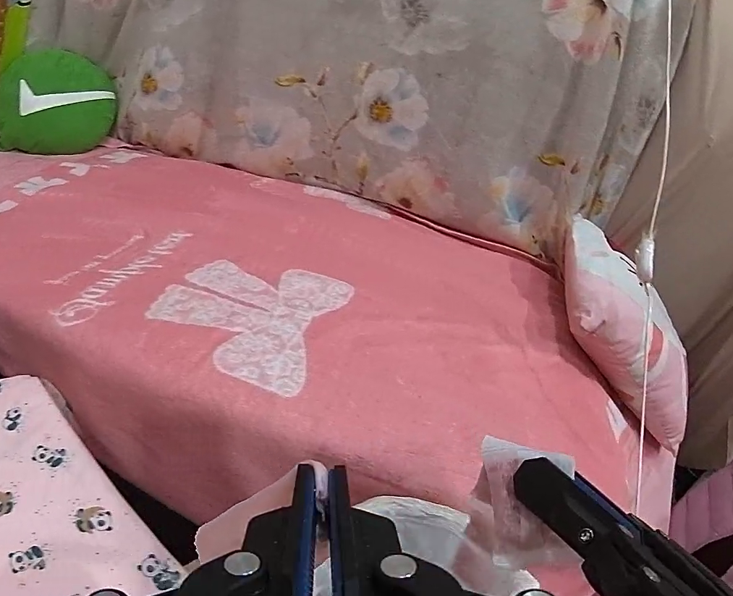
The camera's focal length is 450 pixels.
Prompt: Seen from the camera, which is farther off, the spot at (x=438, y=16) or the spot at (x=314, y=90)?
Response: The spot at (x=314, y=90), I'd say.

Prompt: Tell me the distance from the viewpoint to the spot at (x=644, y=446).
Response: 69.9cm, roughly.

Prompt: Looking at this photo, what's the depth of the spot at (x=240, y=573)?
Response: 6.4cm from the camera.

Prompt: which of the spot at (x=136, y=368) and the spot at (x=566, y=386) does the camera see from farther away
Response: Probably the spot at (x=566, y=386).

